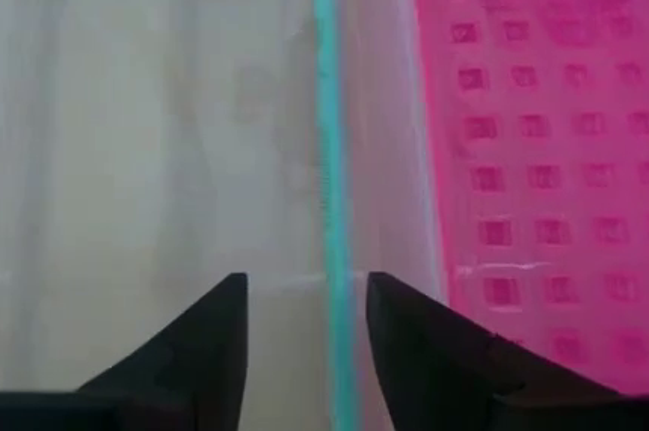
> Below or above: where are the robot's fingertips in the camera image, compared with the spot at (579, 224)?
Below.
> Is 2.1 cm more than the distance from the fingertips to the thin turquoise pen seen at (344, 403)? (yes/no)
No.
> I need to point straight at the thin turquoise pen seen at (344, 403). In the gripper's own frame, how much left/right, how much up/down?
1.3 cm right; 4.2 cm down.
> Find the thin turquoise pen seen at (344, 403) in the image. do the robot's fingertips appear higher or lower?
Higher.
